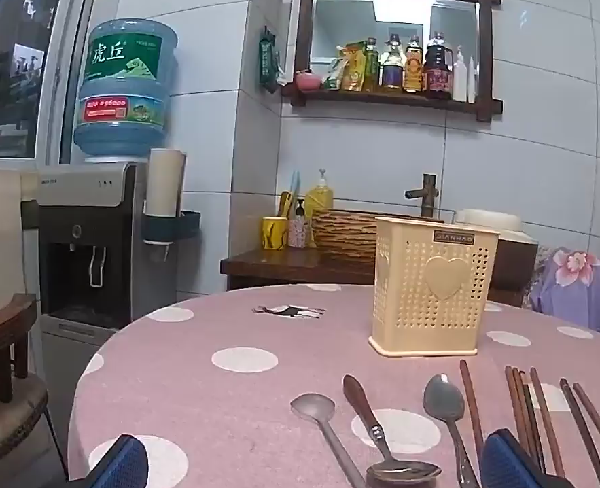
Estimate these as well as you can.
Input: Camera-to-point at (264, 199) range?
Output: Around 4.6 ft
Input: which is nearer, the point at (342, 184) or the point at (173, 115)
Output: The point at (173, 115)
Input: How far off is the point at (155, 5) from whoever took this picture?
Output: Around 3.8 ft
Input: Find the depth of the point at (448, 113).
Output: Around 4.4 ft
